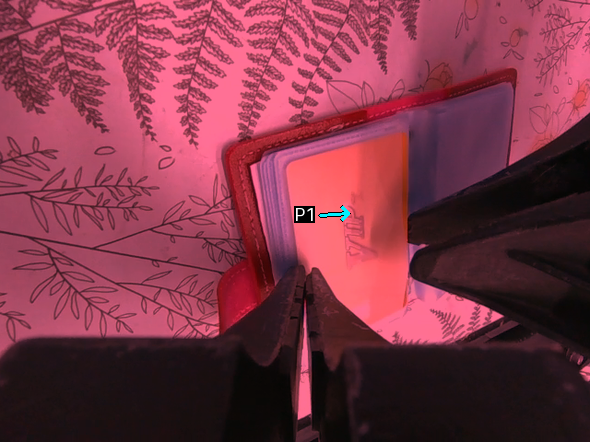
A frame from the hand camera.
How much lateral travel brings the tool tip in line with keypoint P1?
18 mm right
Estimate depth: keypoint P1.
approximately 153 mm
